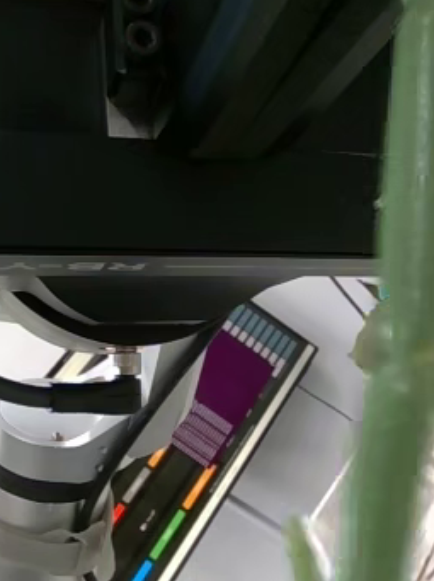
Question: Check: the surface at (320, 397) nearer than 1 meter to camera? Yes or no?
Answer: No

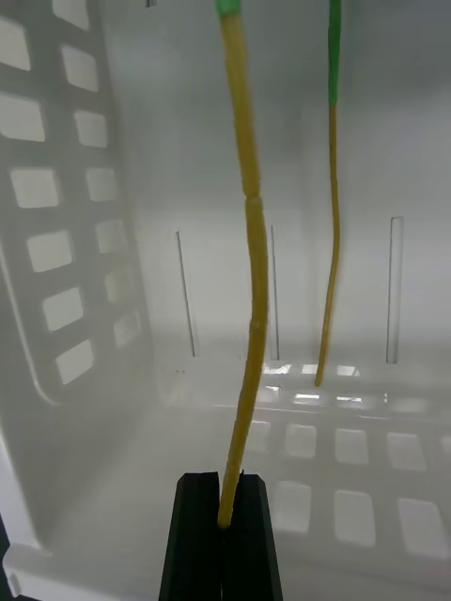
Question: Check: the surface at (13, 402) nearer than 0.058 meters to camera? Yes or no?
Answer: No

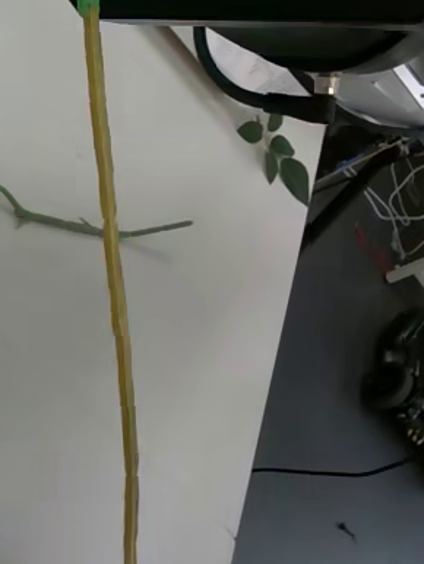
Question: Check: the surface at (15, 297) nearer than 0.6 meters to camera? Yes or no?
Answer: Yes

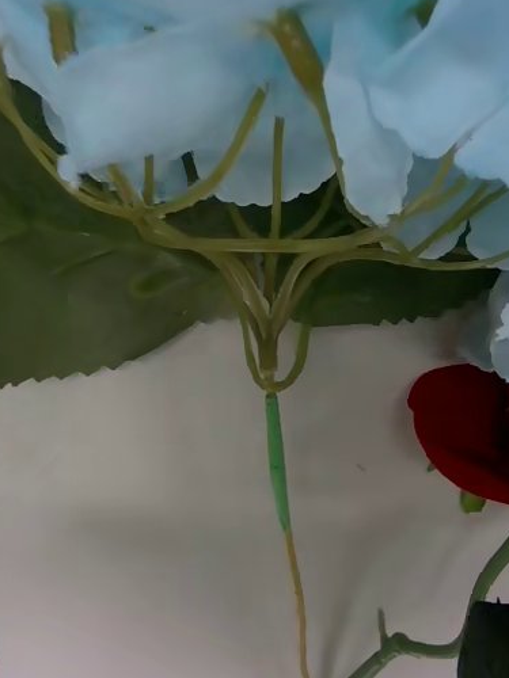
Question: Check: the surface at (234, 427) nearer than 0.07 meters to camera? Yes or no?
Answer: No

